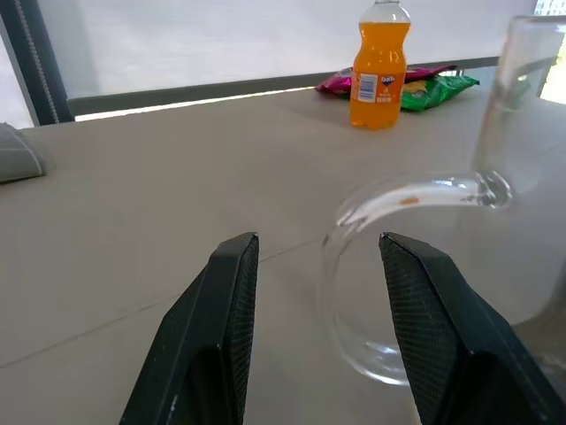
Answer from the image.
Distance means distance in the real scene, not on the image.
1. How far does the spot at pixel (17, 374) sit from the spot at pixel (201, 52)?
67.2cm
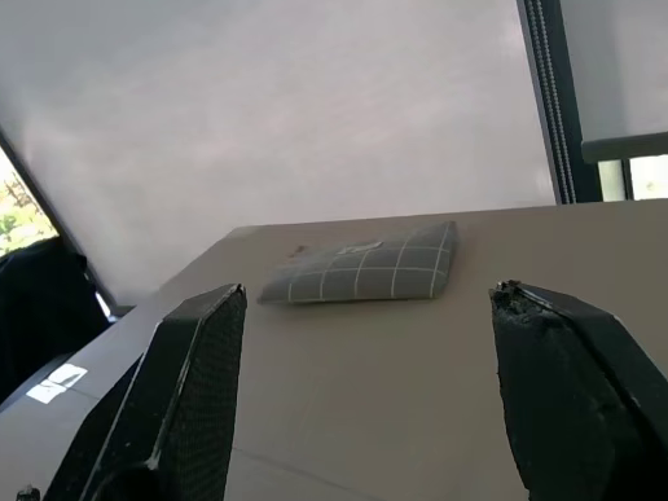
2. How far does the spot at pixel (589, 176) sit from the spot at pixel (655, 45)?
16.6cm
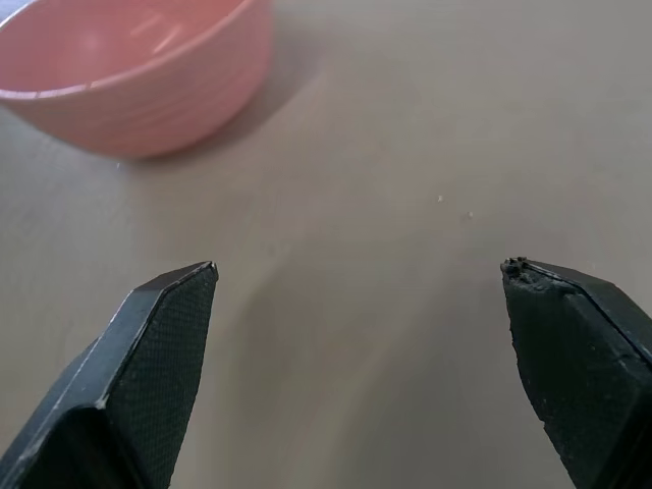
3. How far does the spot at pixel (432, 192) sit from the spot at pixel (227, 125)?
9.9cm
